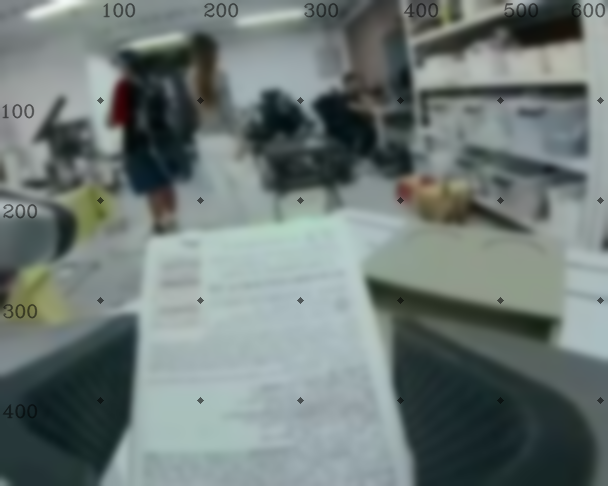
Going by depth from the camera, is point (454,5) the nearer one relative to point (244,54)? Yes.
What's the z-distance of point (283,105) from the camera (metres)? It's 3.88 metres away.
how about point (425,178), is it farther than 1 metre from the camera Yes.
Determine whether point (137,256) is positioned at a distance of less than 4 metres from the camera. Yes.
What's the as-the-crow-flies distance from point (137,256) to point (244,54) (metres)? The distance is about 3.83 metres.
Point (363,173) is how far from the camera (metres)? Somewhere near 3.95 metres.
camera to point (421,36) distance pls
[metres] Maybe 2.52 metres.
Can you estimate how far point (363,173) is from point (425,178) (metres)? About 1.17 metres.
